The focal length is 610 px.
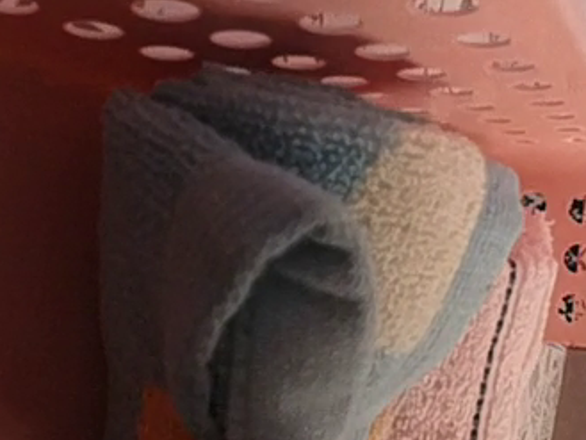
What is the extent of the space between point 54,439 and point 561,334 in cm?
16.3

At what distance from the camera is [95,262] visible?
0.112 meters

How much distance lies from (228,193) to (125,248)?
26 millimetres

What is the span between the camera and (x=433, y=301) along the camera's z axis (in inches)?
3.75

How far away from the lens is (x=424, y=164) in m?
0.084

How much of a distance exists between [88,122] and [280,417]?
0.066 metres

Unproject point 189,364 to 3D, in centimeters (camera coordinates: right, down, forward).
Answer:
(-1.2, 1.8, 7.2)

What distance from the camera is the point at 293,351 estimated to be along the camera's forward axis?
7.1cm

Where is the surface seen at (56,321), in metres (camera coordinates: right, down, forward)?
(-0.043, 0.020, 0.106)

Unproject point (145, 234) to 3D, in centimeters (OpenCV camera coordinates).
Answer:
(-2.1, 0.2, 8.7)

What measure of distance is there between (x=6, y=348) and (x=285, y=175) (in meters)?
0.063

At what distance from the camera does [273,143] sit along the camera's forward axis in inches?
3.14

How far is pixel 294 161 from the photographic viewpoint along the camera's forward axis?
0.262 ft

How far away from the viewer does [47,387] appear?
0.344 feet

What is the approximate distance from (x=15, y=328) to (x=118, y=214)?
0.102 ft

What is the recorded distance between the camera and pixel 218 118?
0.082 metres

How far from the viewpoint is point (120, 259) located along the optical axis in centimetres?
9.2

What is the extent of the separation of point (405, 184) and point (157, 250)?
0.118 feet
